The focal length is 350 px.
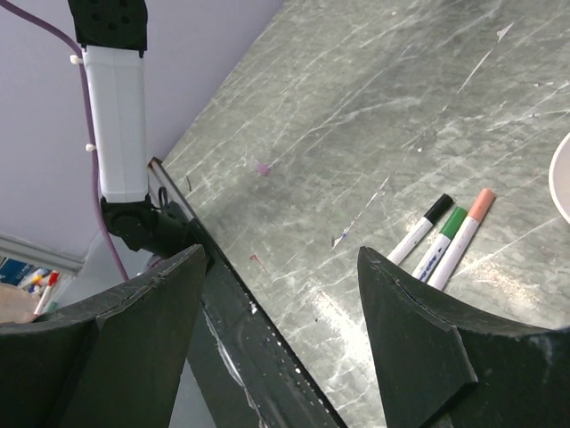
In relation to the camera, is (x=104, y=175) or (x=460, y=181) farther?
(x=104, y=175)

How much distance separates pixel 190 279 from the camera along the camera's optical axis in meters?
0.130

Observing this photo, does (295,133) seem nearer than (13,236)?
Yes

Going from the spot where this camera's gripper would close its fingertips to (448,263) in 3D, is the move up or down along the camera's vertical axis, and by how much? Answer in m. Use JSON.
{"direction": "down", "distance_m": 0.027}

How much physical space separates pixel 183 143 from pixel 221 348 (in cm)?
46.4

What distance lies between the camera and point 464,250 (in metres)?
0.309

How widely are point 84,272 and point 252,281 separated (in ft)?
1.678

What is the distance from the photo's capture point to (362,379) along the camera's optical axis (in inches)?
12.40

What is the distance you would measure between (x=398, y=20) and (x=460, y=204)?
31.3 centimetres

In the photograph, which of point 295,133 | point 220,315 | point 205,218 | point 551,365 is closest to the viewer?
point 551,365

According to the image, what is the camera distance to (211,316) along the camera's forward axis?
462 mm

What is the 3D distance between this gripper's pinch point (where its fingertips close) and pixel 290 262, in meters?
0.277

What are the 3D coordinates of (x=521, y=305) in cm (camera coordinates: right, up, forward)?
(17.8, -7.2, 26.7)

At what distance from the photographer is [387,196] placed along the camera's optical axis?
1.250 feet

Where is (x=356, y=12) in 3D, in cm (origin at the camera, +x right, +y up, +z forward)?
(10.5, 32.4, 56.4)

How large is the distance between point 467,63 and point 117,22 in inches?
14.53

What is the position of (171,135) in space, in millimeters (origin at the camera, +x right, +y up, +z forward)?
(-267, 169, 774)

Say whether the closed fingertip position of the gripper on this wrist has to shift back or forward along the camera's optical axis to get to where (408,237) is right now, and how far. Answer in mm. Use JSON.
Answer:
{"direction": "forward", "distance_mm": 187}

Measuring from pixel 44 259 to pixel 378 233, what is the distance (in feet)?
2.341

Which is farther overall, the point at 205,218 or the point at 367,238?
the point at 205,218

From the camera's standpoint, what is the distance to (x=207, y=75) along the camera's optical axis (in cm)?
75.5

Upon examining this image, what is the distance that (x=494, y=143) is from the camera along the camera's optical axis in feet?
1.099

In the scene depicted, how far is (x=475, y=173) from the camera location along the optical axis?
0.334 meters

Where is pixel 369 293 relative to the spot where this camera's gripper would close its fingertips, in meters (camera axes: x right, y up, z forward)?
(0.033, -0.011, -0.022)

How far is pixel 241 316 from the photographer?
432mm

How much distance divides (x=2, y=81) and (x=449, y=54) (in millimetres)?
700

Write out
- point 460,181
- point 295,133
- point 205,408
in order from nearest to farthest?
point 460,181
point 205,408
point 295,133
